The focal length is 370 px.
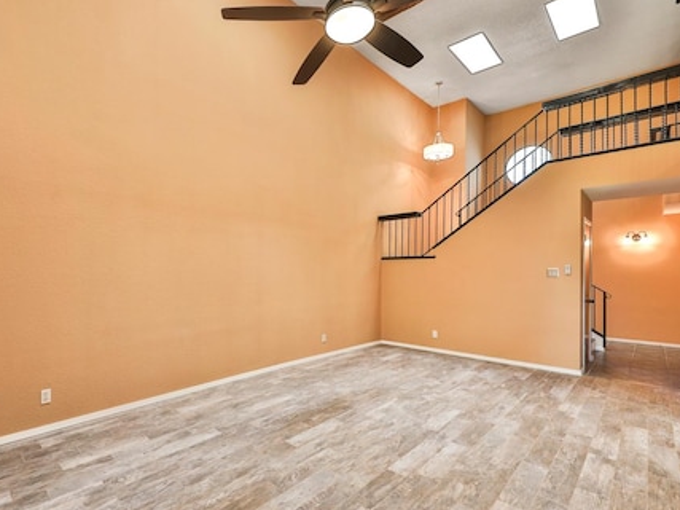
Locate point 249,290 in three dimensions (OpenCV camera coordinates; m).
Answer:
(-1.18, 0.46, 4.55)

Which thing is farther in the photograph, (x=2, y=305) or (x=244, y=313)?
(x=244, y=313)

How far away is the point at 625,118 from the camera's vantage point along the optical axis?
20.4ft

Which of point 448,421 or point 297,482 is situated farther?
point 448,421

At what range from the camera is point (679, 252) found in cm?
832

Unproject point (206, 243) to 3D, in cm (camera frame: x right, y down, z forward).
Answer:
(-155, -13, 404)

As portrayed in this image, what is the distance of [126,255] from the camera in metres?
3.30

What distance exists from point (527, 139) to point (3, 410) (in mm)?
10037

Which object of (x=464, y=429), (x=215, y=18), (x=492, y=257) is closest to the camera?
(x=464, y=429)

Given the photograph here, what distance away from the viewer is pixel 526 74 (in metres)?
7.70

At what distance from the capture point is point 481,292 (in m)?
6.23

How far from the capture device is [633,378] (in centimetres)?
558

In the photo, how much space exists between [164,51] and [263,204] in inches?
78.5

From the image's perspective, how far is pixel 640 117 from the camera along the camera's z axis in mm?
5970

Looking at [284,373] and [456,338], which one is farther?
[456,338]

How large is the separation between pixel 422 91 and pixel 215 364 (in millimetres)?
6954

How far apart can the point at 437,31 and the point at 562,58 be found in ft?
7.98

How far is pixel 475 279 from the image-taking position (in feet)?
20.6

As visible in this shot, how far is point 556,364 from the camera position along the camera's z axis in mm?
5691

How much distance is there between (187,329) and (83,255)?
129 centimetres

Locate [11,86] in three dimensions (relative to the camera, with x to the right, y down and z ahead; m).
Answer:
(-2.60, -1.33, 2.60)

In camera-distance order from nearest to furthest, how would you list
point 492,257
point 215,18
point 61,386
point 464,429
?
point 61,386 < point 464,429 < point 215,18 < point 492,257

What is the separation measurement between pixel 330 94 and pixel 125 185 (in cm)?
376
